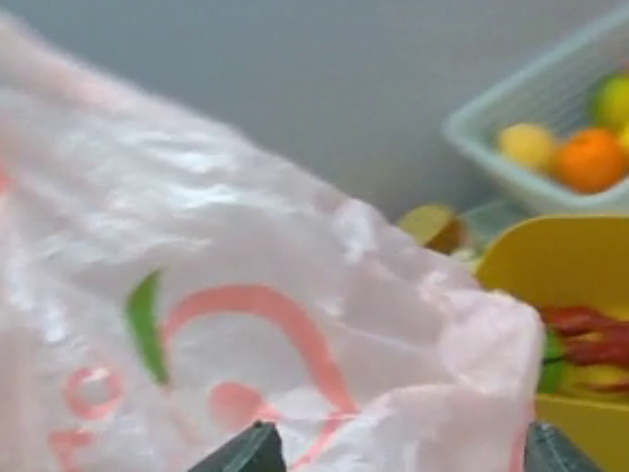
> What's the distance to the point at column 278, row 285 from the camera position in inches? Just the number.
10.2
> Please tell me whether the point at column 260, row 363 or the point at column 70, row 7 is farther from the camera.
point at column 70, row 7
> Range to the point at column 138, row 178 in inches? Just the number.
11.0
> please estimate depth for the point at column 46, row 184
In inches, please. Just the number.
11.1
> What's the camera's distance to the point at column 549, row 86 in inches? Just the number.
39.2
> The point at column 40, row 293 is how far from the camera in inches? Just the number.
10.3
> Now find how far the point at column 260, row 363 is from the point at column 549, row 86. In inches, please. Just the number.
32.4
